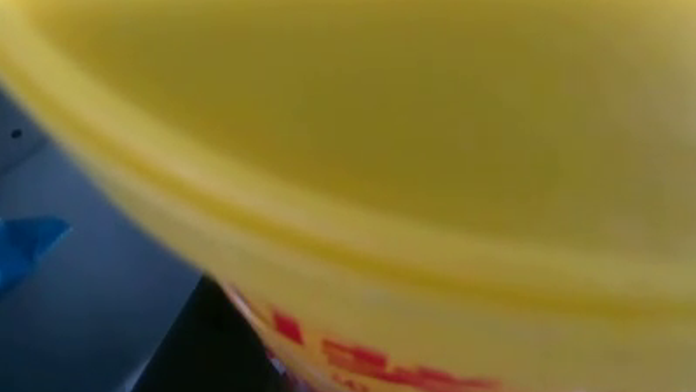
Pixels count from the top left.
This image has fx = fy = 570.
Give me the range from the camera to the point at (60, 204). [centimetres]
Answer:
30.8 centimetres
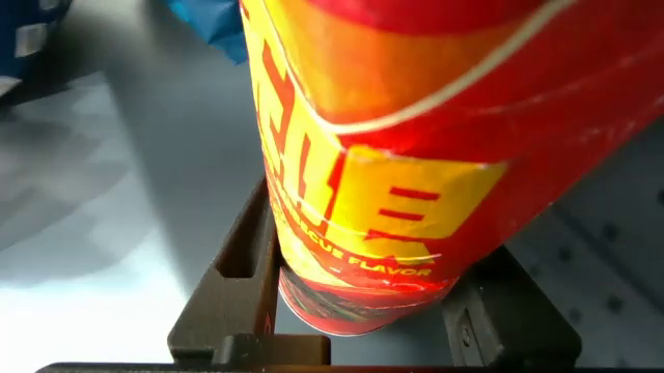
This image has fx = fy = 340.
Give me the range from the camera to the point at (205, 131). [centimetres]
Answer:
24.2 centimetres
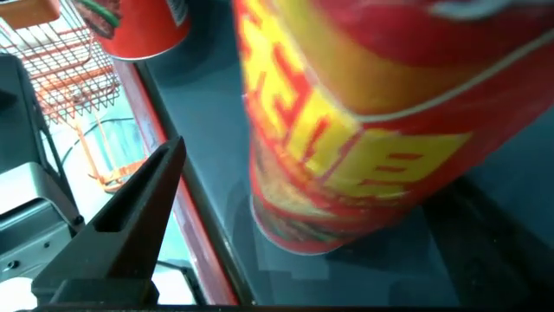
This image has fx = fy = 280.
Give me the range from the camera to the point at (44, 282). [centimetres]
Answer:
6.3 centimetres
